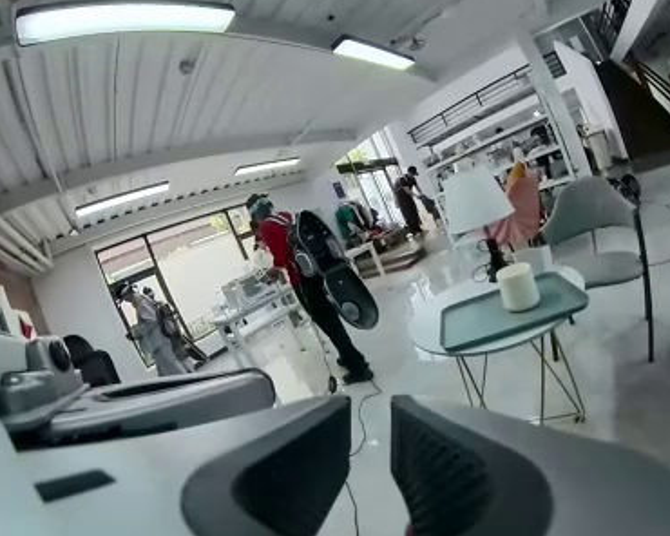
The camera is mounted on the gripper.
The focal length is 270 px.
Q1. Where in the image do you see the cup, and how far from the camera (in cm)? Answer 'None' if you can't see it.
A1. [518, 285], 52 cm

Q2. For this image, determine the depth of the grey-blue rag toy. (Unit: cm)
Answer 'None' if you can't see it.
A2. None

